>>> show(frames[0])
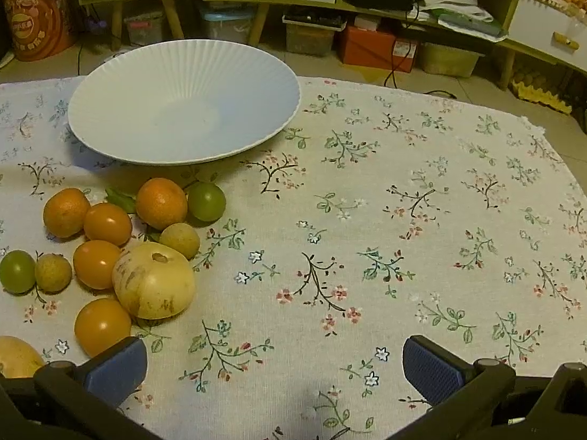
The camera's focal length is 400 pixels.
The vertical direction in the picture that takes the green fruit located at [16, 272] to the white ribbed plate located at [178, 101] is up.
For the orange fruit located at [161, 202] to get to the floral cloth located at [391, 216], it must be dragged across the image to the right.
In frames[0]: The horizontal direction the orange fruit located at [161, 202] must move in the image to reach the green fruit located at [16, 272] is left.
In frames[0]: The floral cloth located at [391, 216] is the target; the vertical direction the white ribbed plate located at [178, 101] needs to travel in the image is down.
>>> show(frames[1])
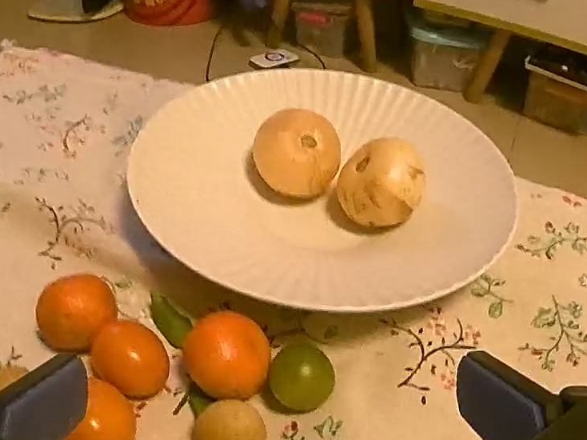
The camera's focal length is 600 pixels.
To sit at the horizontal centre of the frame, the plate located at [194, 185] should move right.
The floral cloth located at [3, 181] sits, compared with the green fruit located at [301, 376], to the left in the photo.
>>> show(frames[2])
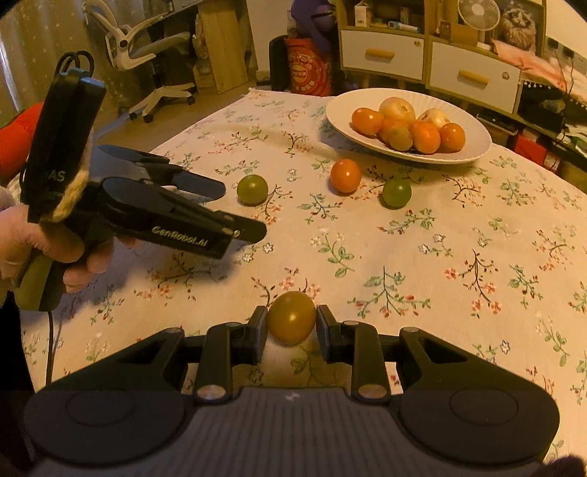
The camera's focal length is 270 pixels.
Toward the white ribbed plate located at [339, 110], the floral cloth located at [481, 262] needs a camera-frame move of 9.1 centimeters left, 18.8 centimeters up and 13.3 centimeters forward.
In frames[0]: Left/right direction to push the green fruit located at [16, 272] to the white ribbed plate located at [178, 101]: right.
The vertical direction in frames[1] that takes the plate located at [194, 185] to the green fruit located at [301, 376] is down.
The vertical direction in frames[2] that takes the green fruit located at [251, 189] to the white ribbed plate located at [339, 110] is up.
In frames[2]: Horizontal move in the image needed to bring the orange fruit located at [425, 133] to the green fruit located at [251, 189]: left.
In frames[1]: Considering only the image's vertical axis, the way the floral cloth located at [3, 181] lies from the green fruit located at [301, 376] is up.
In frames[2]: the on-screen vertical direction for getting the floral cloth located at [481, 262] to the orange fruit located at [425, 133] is up
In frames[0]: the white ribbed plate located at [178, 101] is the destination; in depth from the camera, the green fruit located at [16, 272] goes farther
